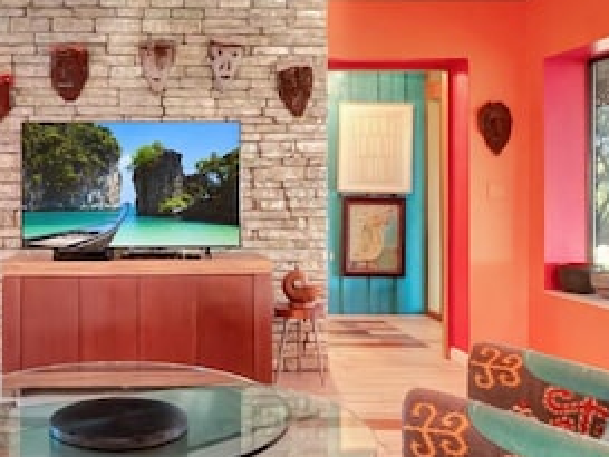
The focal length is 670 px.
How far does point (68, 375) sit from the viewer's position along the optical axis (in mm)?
2774

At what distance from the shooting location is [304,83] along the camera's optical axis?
15.3 feet

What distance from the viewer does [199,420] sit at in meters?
2.29

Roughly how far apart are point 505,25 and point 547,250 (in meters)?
1.59

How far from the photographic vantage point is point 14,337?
3.79 m

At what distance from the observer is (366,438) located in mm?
2235

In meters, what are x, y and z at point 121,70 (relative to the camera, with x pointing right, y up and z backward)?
(-1.27, 1.10, -4.39)

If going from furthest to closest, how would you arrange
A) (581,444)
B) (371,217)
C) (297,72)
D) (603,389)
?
1. (371,217)
2. (297,72)
3. (603,389)
4. (581,444)

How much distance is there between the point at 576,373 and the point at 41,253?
3202 mm

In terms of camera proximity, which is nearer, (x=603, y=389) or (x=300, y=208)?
(x=603, y=389)

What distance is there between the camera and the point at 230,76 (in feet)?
15.0

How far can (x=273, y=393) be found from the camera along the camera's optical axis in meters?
2.64

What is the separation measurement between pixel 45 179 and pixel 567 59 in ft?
11.9

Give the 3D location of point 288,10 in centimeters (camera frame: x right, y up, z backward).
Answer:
(-13, 154, -466)

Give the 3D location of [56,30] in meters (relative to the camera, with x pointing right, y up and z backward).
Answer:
(-1.70, 1.38, -4.26)

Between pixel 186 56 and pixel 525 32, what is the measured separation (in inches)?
94.5

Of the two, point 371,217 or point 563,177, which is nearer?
point 563,177

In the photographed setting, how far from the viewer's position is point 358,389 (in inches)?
176

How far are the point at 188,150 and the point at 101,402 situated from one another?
2.47m

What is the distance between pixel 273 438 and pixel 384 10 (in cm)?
356

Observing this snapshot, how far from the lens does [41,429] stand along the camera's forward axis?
210cm

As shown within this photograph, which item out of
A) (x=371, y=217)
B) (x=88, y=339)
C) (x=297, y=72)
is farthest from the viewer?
(x=371, y=217)
